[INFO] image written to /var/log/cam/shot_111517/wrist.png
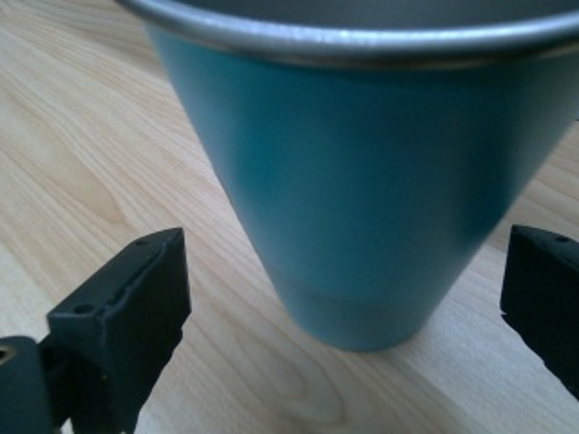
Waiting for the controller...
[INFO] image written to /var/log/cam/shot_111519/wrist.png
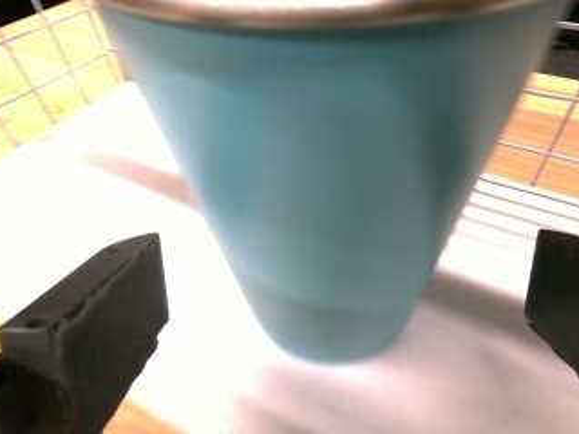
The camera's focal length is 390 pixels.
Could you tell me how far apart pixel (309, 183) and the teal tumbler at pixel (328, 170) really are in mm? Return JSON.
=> {"answer_mm": 4}
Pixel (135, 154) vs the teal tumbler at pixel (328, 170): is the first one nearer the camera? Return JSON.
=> {"answer": false}
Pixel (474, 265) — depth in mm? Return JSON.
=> {"answer_mm": 159}
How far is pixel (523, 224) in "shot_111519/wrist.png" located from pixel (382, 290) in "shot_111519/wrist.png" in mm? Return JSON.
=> {"answer_mm": 115}
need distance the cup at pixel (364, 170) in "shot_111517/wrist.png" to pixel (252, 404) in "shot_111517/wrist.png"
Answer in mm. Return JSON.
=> {"answer_mm": 100}
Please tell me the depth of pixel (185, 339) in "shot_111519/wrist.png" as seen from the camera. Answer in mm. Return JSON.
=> {"answer_mm": 147}
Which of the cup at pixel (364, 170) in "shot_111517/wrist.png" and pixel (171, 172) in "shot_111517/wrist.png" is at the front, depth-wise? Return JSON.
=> {"answer": "cup at pixel (364, 170) in \"shot_111517/wrist.png\""}
